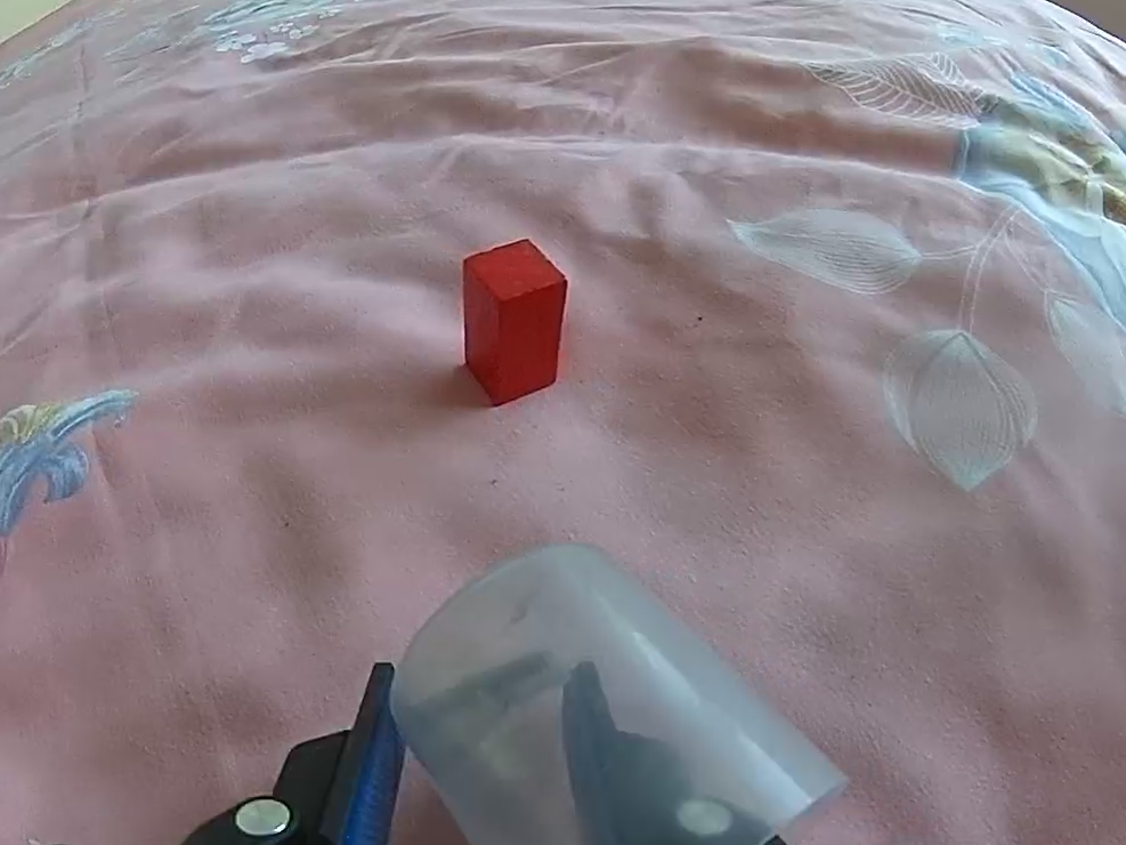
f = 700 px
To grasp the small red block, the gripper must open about twenty-six millimetres.
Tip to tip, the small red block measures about forty-one millimetres.
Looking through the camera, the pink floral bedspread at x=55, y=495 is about one hundred eighty-five millimetres away.
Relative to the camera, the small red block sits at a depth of one hundred sixty-eight millimetres.
